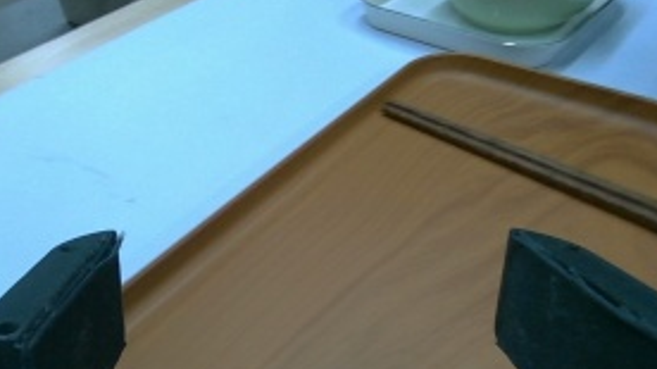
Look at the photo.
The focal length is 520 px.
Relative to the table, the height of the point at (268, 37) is 0.0 cm.
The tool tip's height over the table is 8.4 cm.
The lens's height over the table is 17.0 cm.
